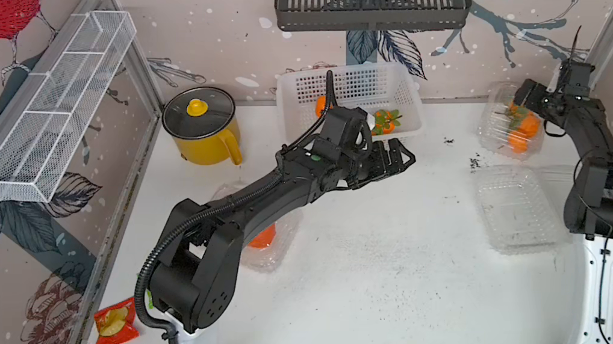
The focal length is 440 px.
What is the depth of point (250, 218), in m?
0.539
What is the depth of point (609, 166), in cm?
70.7
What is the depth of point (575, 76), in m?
0.911
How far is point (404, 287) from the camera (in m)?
0.894
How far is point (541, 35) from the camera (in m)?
1.127
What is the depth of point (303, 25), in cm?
93.1
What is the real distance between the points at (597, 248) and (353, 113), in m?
0.445
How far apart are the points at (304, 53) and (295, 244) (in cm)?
50.1
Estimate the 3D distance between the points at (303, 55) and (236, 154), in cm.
32.3
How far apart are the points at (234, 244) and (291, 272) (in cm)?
46.4
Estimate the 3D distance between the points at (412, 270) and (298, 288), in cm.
23.9
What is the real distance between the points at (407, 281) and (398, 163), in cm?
27.8
